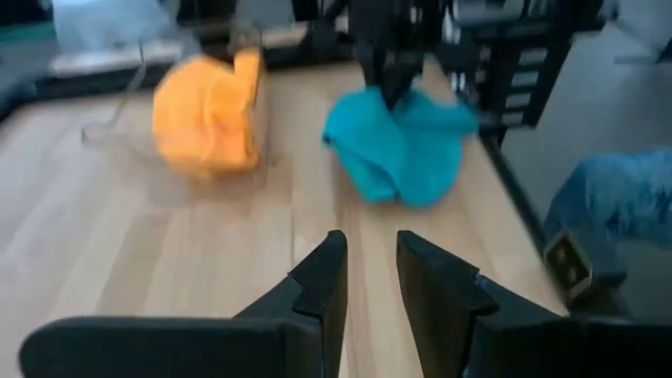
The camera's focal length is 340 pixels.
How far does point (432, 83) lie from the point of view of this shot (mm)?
525
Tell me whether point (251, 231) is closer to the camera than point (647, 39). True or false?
true
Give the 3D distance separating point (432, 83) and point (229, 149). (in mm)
325
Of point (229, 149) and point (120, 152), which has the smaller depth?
point (229, 149)
